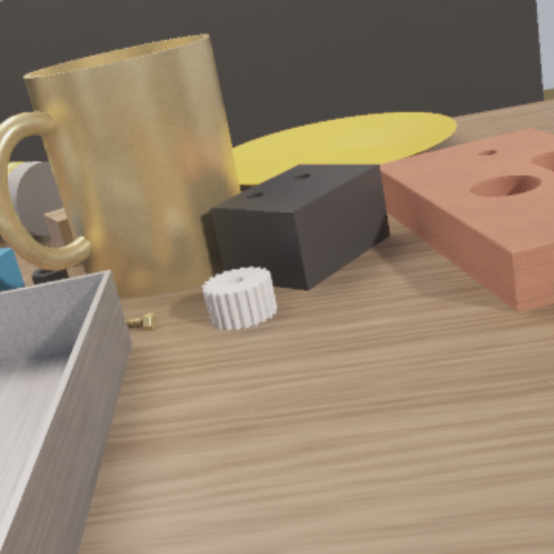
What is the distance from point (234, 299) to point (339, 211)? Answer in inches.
About 2.7 inches.
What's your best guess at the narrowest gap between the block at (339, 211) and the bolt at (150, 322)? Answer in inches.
About 1.8 inches.
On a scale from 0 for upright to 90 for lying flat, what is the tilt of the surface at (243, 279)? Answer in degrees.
About 87 deg.
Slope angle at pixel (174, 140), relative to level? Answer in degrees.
About 89 deg.
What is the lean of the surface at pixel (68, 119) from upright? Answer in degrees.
About 1 deg.
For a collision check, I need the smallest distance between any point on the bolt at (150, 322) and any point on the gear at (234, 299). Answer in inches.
About 0.9 inches.
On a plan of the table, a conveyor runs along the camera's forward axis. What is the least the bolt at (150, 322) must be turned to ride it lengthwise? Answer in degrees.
About 68 deg.
